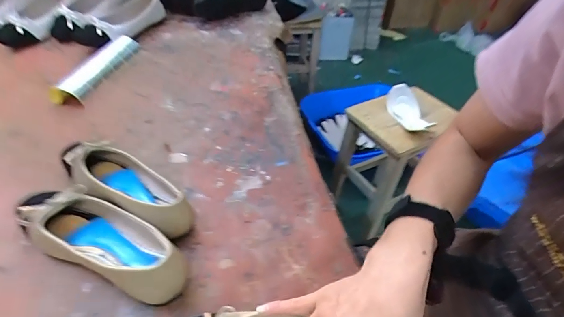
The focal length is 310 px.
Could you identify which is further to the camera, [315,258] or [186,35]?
[186,35]

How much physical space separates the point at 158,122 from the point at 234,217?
262 mm

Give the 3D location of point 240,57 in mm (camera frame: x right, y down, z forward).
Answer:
(-100, -245, 750)

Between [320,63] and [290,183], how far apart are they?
1507mm

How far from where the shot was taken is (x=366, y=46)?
208.2 centimetres

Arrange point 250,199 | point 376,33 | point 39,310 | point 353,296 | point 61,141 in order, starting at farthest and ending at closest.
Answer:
point 376,33, point 61,141, point 250,199, point 39,310, point 353,296

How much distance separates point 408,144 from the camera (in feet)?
2.780

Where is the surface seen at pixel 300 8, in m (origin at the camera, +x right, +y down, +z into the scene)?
(0.081, -0.659, 1.353)

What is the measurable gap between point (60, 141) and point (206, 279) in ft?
1.166

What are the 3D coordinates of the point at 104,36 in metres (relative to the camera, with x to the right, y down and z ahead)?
(-0.440, -0.303, 0.763)

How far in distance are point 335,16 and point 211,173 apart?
165.2 cm

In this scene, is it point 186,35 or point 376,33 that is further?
point 376,33

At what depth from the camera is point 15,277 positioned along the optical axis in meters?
0.355

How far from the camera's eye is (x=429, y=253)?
259 mm

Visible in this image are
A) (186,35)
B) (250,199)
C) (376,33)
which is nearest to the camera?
(250,199)

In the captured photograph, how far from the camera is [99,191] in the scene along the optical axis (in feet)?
1.326

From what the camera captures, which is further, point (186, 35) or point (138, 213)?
point (186, 35)

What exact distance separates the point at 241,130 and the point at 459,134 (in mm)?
348

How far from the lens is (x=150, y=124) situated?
57.0 cm

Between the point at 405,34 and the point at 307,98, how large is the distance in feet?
4.223

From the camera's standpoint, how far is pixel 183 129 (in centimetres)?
56.0

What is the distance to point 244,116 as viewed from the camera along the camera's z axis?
59.4 centimetres

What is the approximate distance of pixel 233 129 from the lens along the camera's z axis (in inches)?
22.28
